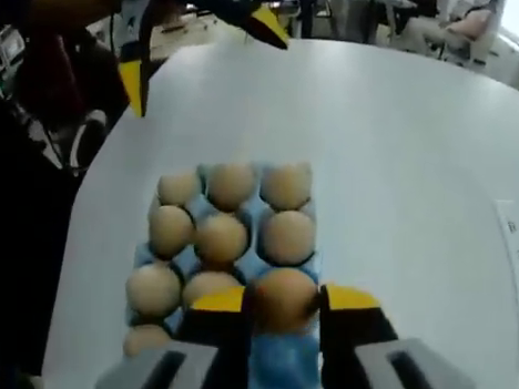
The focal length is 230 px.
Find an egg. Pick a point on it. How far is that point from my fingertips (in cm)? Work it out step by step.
Where the fingertips would meet: at (305, 272), depth ≈ 12.8 cm
Egg: at (288, 231), depth ≈ 15.3 cm
Ahead = object depth − fingertip depth = 15.3 − 12.8 = 2.5 cm
Right of the fingertips ≈ -0.9 cm
Down from the fingertips ≈ -2.0 cm
Straight-line distance = √(ahead² + right² + down²) = √(2.5² + (-0.9)² + (-2.0)²) = 3.3 cm
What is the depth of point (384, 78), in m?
0.380
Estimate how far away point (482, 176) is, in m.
0.241
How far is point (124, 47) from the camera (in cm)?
13.5
